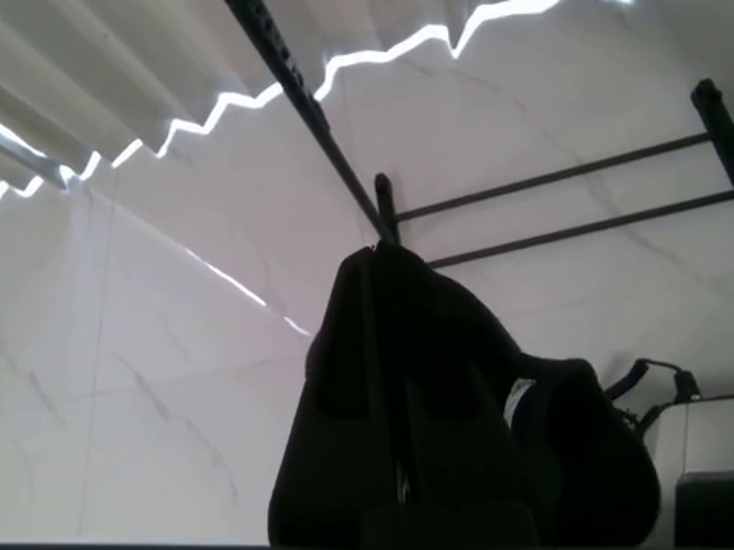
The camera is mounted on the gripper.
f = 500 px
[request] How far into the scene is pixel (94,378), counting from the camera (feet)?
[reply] Approximately 4.3 feet.
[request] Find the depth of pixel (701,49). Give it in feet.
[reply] Approximately 3.7 feet.
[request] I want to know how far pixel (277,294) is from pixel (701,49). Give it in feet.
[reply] Approximately 3.6 feet.
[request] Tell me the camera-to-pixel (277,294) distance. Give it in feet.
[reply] Approximately 4.0 feet.
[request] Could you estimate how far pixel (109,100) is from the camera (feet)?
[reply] Approximately 4.5 feet.
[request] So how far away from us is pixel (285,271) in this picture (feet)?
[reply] Approximately 4.1 feet.
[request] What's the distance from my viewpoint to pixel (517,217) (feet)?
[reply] Approximately 3.7 feet.
